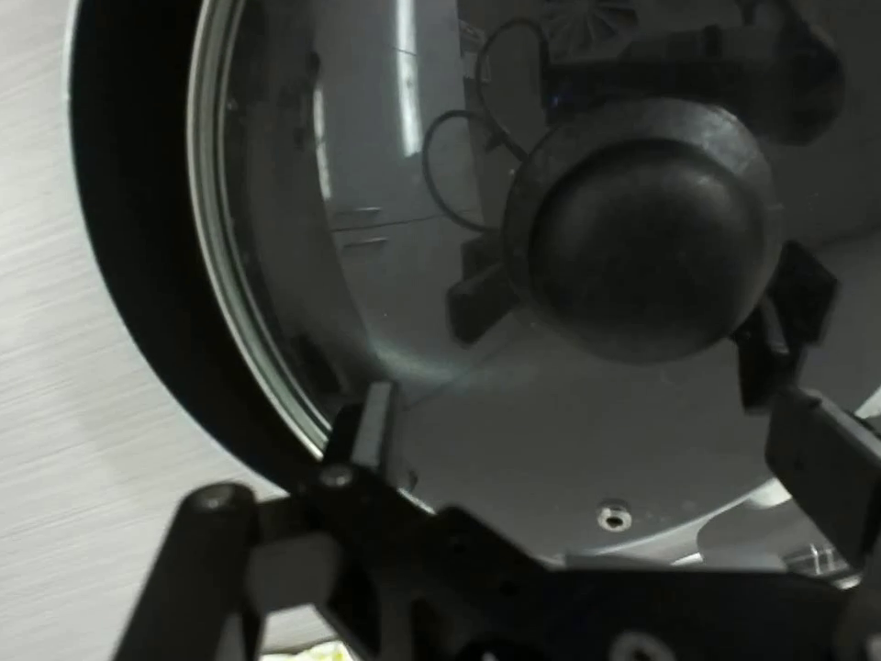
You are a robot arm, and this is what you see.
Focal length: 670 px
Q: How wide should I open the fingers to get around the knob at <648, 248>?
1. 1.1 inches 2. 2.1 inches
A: 2
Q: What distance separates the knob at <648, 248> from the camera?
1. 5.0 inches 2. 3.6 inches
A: 1
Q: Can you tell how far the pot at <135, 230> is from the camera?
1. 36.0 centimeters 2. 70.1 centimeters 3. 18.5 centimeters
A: 3
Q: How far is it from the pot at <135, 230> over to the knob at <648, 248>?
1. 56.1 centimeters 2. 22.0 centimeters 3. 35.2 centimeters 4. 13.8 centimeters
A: 4
